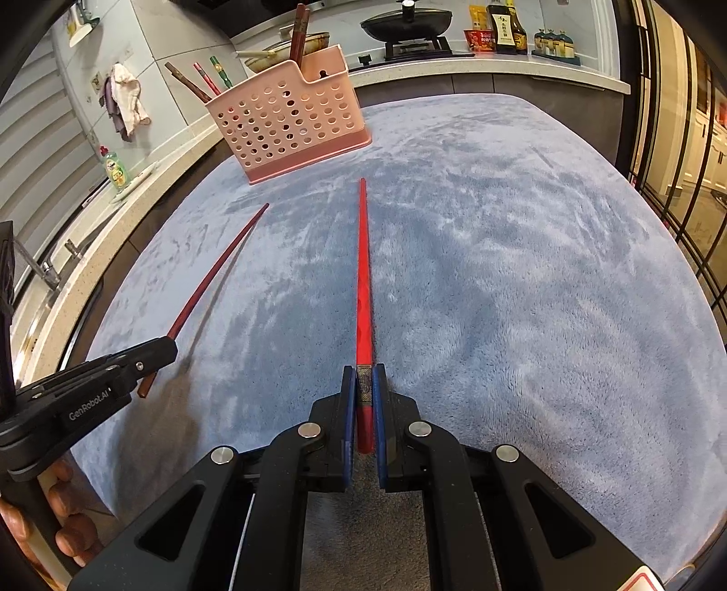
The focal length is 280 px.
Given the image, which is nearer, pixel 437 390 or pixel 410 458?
pixel 410 458

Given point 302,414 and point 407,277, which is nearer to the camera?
point 302,414

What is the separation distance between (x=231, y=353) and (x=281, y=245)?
103 millimetres

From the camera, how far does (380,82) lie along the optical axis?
22.55 inches

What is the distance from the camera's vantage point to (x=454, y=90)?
1.895 ft

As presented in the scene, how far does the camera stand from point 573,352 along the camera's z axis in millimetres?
110

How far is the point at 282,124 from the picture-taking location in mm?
287

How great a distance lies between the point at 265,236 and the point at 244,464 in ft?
0.719

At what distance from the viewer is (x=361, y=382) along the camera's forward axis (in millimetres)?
119

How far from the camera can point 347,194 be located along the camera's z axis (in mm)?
248

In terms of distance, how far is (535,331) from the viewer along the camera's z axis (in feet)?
0.404

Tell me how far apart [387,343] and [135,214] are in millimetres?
568

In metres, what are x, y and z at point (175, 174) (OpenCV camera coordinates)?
(-0.444, -0.305, 0.496)

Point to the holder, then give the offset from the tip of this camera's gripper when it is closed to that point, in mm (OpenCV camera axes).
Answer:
(291,122), offset (-93, -262, 157)

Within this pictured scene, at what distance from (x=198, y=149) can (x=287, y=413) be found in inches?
29.44

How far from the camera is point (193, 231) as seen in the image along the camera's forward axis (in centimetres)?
32.7

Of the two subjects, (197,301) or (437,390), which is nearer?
(437,390)

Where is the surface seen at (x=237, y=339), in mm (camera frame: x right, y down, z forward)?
(-87, 23, 178)
